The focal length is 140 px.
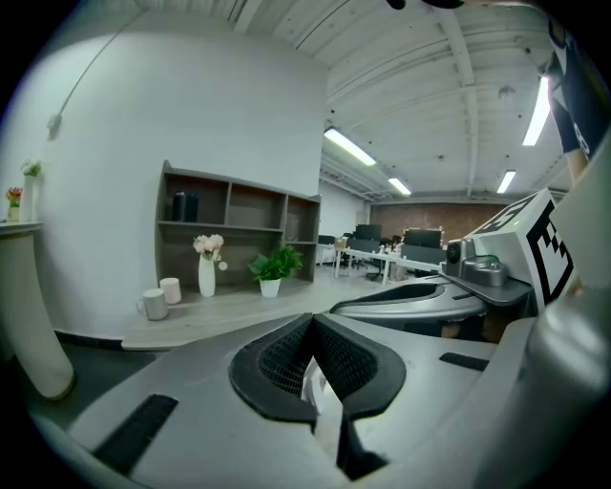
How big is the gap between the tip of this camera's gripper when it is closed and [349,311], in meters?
0.032

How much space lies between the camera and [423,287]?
10.9cm

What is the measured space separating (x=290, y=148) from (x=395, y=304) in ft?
3.533

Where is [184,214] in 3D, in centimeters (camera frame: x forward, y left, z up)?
(50.0, 52.8, 12.7)

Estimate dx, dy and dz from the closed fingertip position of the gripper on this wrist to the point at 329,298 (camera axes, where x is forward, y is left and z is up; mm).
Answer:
(640, -109, -242)

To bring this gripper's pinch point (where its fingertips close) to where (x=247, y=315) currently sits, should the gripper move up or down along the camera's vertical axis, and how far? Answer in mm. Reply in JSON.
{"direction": "down", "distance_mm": 226}

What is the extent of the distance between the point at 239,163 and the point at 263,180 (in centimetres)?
17.1

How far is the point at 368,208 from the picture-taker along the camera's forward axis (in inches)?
219.47

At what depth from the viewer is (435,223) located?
379.6 centimetres

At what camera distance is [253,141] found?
73.2 cm

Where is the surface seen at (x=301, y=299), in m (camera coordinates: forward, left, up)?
(0.710, 0.036, -0.284)

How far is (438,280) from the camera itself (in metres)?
0.103

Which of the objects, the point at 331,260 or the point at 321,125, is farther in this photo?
the point at 331,260

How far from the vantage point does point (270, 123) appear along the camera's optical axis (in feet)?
2.513

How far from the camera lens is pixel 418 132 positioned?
1651 millimetres

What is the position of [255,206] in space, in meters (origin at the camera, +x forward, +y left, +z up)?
(0.803, 0.310, 0.219)

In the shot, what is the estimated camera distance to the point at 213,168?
0.635m

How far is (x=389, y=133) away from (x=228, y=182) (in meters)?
2.707

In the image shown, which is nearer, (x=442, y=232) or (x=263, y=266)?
(x=263, y=266)

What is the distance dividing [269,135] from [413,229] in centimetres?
251.3

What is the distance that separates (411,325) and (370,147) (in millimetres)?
3306

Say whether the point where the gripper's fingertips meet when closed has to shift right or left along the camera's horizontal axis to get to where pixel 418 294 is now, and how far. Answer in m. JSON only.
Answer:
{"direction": "right", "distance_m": 0.097}

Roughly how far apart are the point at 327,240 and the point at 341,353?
3.714 metres

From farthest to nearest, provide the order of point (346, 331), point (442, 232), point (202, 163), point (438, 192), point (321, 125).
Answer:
1. point (438, 192)
2. point (442, 232)
3. point (321, 125)
4. point (202, 163)
5. point (346, 331)

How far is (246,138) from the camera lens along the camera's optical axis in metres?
0.703

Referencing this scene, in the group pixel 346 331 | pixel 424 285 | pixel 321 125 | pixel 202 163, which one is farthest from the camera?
pixel 321 125

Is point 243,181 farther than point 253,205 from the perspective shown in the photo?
No
